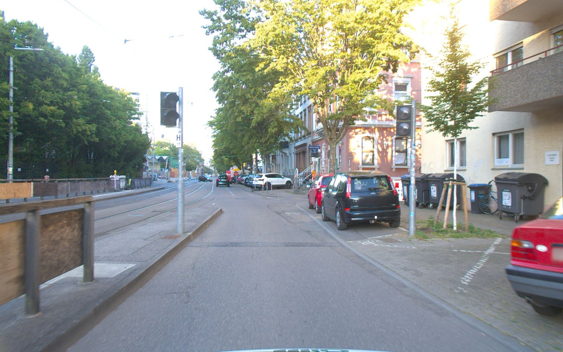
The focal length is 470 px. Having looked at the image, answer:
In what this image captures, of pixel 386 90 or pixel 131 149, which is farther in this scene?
pixel 131 149

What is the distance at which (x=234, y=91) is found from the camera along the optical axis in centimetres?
4541

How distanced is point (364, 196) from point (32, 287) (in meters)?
9.55

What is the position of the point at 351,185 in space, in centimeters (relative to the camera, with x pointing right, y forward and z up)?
(180, 1307, -32)

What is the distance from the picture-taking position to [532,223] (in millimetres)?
4762

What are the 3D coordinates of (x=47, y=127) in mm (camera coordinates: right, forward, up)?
(-22619, 44984, 4109)

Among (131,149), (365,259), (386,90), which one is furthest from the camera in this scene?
(131,149)

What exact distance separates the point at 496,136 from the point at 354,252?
10505 mm

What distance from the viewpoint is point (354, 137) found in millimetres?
34948

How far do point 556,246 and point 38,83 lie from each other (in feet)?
152

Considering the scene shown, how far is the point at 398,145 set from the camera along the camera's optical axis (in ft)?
116

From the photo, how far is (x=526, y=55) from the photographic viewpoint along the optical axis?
51.2ft

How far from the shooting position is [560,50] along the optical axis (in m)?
14.6

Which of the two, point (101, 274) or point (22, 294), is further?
point (101, 274)

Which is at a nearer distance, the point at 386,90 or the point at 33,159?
the point at 386,90

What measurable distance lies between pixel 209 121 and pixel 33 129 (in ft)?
77.6

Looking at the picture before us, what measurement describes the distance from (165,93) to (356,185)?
18.8 ft

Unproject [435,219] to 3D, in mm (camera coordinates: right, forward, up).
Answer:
(4742, 15005, -1413)

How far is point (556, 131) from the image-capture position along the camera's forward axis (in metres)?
14.2

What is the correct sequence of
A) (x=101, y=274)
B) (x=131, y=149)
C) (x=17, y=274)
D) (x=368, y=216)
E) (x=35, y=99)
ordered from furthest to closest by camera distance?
(x=131, y=149)
(x=35, y=99)
(x=368, y=216)
(x=101, y=274)
(x=17, y=274)

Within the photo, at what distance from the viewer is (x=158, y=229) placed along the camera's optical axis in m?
11.5

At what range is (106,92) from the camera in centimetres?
5665

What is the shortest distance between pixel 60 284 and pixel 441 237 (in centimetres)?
848
